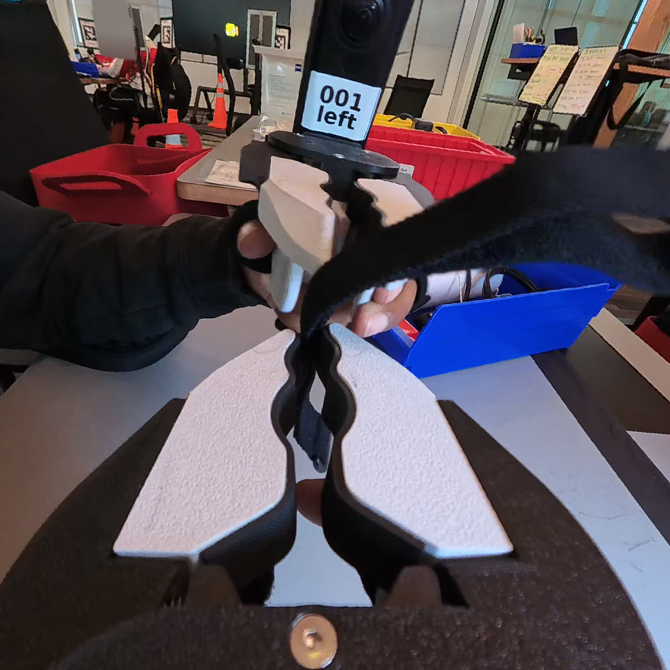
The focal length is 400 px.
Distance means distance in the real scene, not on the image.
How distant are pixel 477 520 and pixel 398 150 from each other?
89.8 centimetres

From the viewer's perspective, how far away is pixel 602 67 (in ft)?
7.61

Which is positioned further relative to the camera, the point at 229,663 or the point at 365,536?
the point at 365,536

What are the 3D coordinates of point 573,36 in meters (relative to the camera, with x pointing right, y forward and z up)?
(1.641, 3.046, 2.049)

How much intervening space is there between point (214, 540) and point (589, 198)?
0.08m

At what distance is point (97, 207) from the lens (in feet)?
2.61

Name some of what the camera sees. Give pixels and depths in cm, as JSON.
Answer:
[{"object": "blue bin", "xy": [508, 327], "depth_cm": 45.1}]

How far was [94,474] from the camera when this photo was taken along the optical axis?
72 mm

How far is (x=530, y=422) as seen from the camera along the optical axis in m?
0.41

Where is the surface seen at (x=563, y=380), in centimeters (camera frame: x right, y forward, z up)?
(26.9, 49.0, -5.8)

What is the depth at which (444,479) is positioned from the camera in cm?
7.5

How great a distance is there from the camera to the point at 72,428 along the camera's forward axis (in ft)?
1.04

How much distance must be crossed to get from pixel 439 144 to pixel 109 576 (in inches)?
47.10

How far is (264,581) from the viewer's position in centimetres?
24.2

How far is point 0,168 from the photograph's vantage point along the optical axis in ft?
2.53

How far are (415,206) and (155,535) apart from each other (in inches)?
6.23
